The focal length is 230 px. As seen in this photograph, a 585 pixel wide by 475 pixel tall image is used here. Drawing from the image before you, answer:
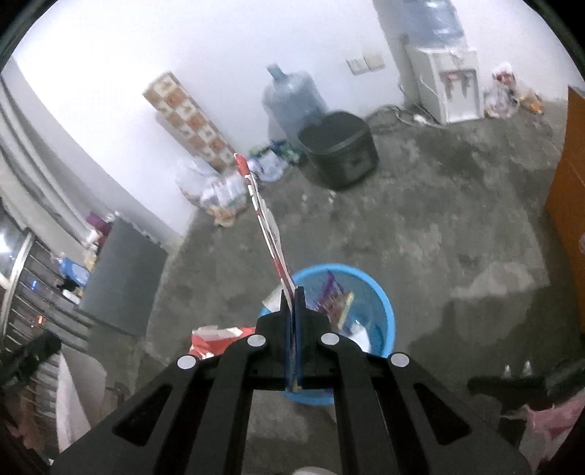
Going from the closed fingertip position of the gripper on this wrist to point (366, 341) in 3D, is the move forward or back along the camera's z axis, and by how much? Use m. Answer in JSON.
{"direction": "forward", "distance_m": 0.221}

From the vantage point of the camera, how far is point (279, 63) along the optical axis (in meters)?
0.83

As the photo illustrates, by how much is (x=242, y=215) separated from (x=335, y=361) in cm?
101.6

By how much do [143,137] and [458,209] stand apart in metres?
1.54

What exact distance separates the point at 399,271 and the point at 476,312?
0.24 meters

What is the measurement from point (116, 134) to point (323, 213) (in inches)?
46.55

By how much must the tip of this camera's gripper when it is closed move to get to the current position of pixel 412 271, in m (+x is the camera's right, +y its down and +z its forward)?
(0.314, 0.041, 0.390)

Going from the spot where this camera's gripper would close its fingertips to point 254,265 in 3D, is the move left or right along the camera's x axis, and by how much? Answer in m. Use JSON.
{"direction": "left", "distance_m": 0.135}

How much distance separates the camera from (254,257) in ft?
2.77

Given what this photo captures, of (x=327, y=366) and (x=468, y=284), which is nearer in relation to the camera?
(x=327, y=366)

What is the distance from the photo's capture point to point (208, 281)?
905mm

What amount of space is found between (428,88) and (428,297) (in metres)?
0.87

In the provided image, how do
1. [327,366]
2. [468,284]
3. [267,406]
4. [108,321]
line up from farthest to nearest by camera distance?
[108,321]
[267,406]
[468,284]
[327,366]

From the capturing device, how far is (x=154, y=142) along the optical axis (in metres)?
1.09

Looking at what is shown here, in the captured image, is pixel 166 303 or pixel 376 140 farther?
pixel 166 303

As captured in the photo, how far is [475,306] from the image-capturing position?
383mm

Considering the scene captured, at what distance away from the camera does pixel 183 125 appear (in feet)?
3.32

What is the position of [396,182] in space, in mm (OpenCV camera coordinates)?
(365, -203, 700)

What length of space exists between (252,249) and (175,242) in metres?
0.69

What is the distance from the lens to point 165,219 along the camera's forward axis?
3.777ft

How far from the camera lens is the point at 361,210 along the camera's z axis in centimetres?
71.7

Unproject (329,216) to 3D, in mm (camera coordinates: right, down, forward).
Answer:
(133, -86, 770)

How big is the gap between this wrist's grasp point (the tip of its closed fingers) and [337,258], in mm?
550

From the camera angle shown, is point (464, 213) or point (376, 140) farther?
point (376, 140)

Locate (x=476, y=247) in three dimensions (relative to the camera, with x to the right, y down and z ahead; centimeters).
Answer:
(49.3, 1.5, 44.8)

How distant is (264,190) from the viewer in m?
1.07

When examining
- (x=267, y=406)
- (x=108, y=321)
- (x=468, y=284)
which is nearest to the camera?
(x=468, y=284)
